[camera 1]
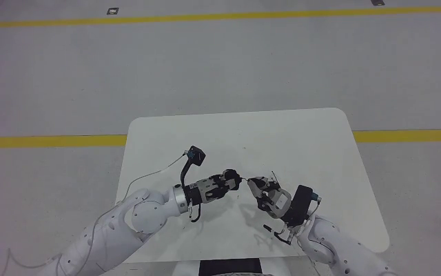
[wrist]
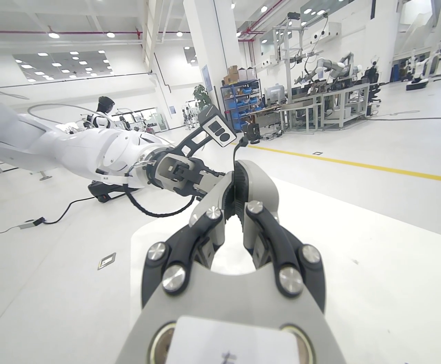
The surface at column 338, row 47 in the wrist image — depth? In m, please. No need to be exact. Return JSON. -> {"answer_m": 5.2}
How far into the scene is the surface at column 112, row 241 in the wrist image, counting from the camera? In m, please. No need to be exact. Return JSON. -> {"answer_m": 1.6}
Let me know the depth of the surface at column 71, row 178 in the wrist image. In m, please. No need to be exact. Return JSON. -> {"answer_m": 4.1}
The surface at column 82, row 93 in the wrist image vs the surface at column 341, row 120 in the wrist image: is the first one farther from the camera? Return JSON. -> {"answer": true}
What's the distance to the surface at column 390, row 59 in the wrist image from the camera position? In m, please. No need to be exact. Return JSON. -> {"answer_m": 4.7}
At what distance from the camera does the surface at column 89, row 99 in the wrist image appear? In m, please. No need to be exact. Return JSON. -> {"answer_m": 5.6}
